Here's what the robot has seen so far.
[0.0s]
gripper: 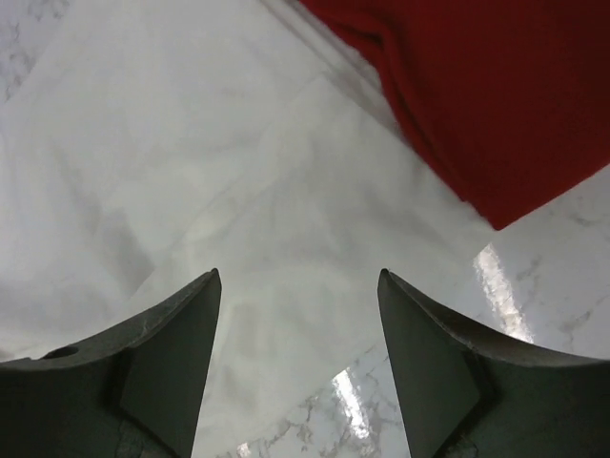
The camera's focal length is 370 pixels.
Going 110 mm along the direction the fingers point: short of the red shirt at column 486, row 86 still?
no
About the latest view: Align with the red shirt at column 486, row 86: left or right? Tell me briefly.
My answer: right.
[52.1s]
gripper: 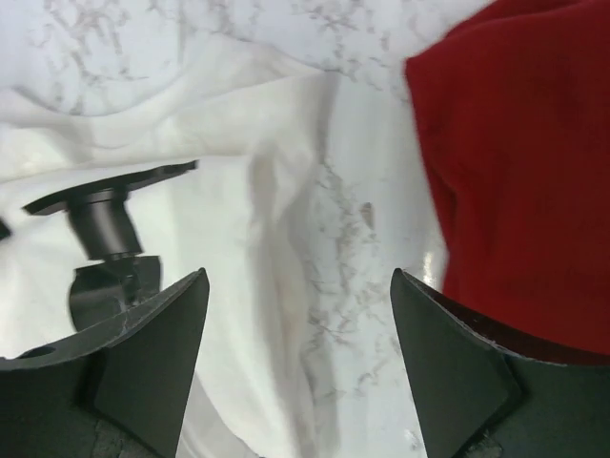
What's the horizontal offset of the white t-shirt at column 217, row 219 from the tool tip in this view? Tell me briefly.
Looks like 44 mm left.
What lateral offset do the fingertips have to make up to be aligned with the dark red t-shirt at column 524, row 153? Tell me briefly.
I'd say 102 mm right.
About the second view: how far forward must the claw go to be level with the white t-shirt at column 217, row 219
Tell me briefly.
53 mm forward.
